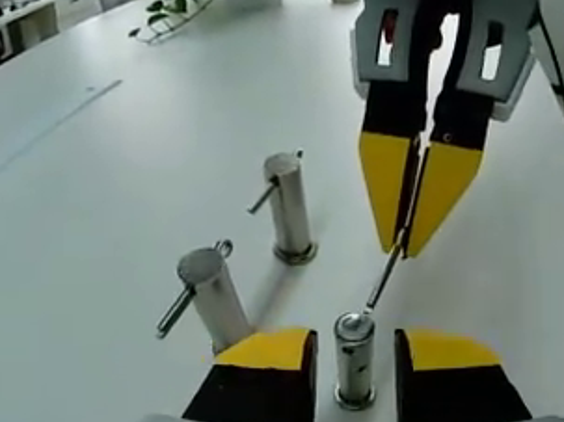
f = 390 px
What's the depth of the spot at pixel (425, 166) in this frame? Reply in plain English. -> From where the picture was taken, the spot at pixel (425, 166) is about 13.9 cm away.
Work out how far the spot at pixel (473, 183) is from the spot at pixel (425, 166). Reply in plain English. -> The real-world distance between the spot at pixel (473, 183) and the spot at pixel (425, 166) is approximately 15.4 cm.
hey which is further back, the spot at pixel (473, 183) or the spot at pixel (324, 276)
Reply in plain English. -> Between the spot at pixel (324, 276) and the spot at pixel (473, 183), the one that lies farther from the camera is the spot at pixel (473, 183).
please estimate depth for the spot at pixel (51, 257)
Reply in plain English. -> The camera sees the spot at pixel (51, 257) at a depth of 25.7 cm.
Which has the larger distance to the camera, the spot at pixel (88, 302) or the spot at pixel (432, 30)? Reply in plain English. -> As for the spot at pixel (88, 302) and the spot at pixel (432, 30), the farther away is the spot at pixel (88, 302).
